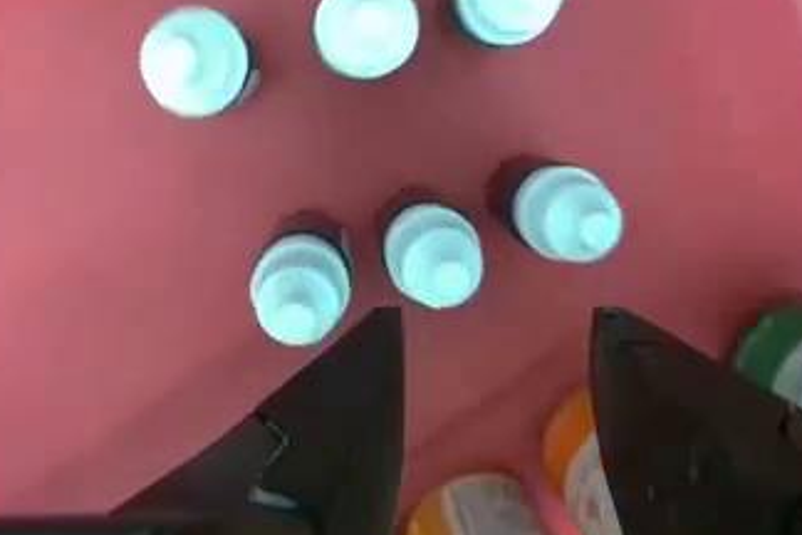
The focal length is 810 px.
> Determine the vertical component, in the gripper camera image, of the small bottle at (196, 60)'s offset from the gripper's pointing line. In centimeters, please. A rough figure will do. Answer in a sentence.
The small bottle at (196, 60) is 3 centimeters up.
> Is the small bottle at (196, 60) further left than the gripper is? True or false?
true
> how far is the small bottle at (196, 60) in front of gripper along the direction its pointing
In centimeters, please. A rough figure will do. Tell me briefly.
3 centimeters ahead.
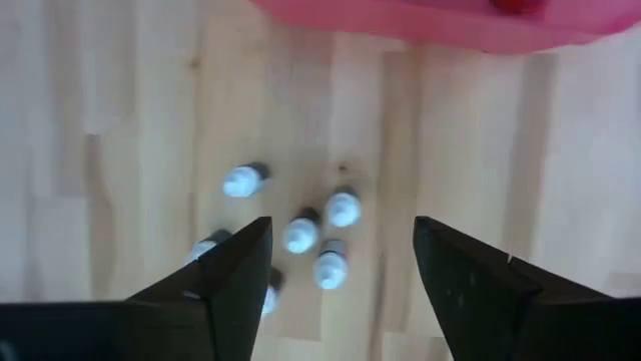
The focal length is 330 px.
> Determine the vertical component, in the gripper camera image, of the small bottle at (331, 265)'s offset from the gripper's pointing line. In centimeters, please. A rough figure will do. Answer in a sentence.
The small bottle at (331, 265) is 5 centimeters down.
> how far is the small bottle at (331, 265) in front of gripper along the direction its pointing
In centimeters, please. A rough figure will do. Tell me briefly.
6 centimeters ahead.
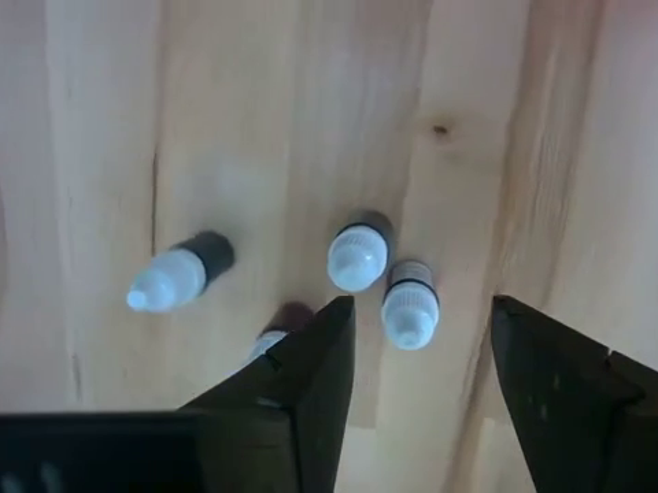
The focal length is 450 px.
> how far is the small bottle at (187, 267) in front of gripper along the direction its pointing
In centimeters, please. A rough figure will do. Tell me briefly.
3 centimeters ahead.
